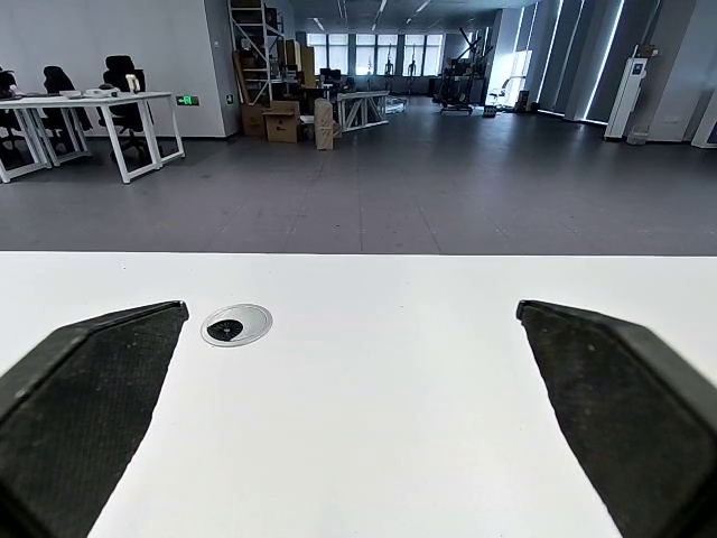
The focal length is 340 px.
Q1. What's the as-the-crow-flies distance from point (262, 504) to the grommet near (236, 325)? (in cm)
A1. ~15.6 cm

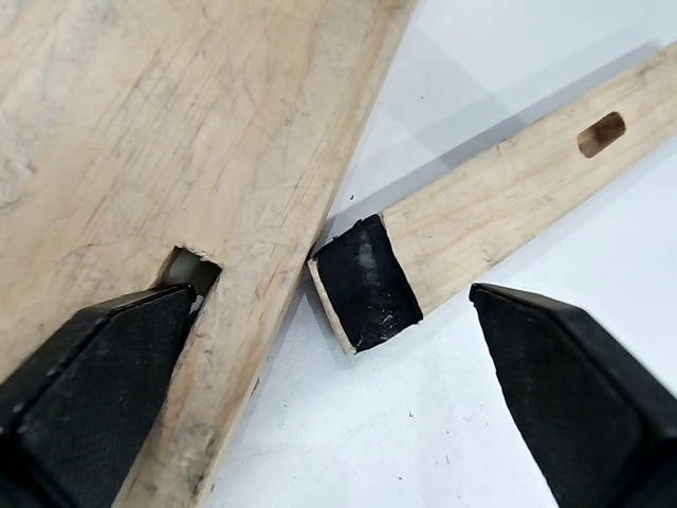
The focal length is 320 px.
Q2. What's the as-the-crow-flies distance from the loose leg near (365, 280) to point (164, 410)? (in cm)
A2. ~6.5 cm

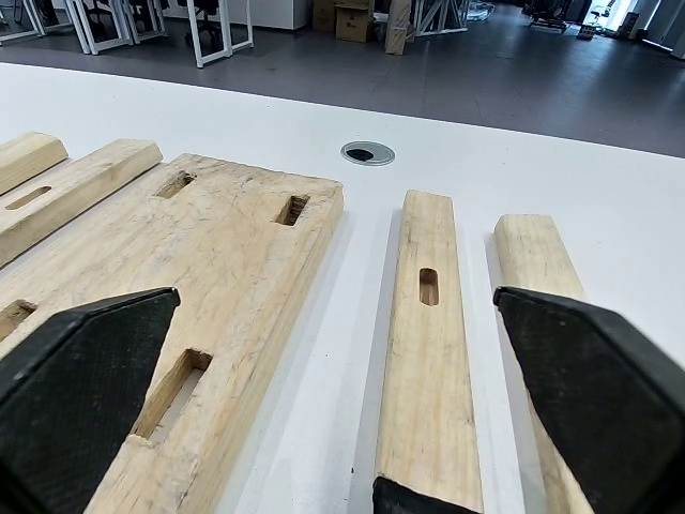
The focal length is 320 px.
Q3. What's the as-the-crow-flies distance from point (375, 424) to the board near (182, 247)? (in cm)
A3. ~14.0 cm

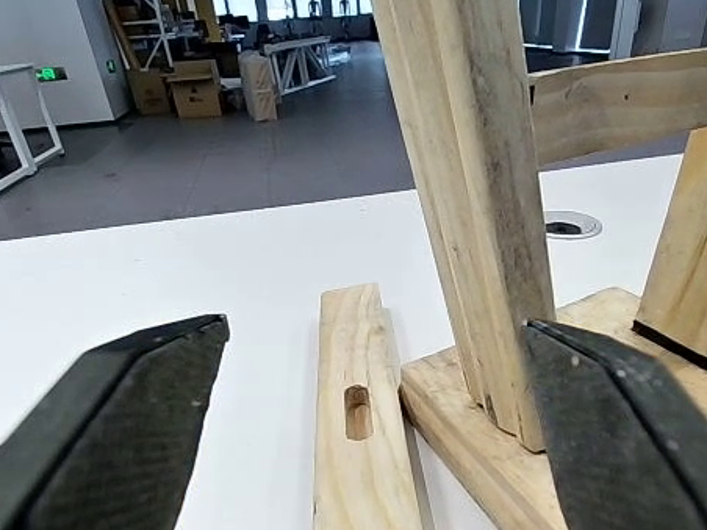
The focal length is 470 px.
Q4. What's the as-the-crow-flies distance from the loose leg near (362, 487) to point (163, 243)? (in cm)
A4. ~32.6 cm

